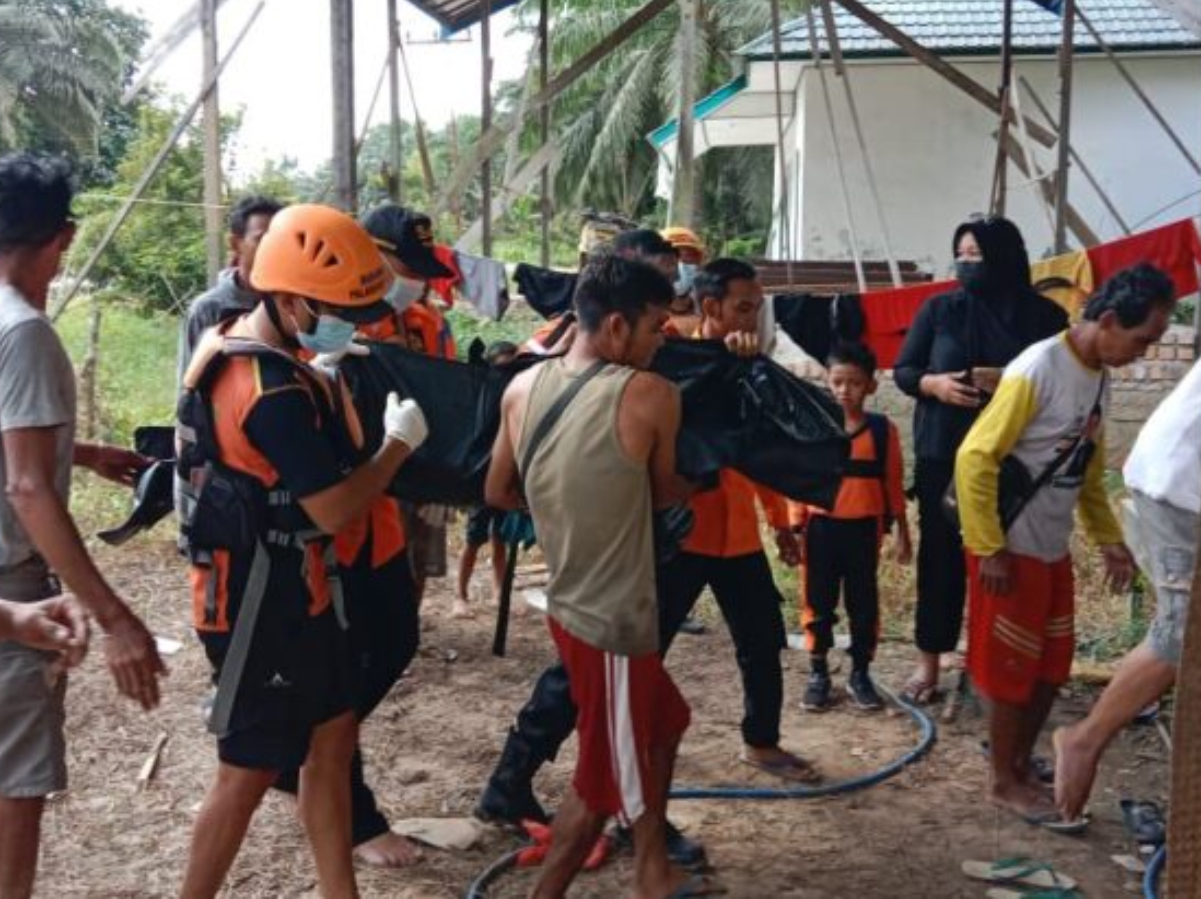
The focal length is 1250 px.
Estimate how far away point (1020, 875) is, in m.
3.721
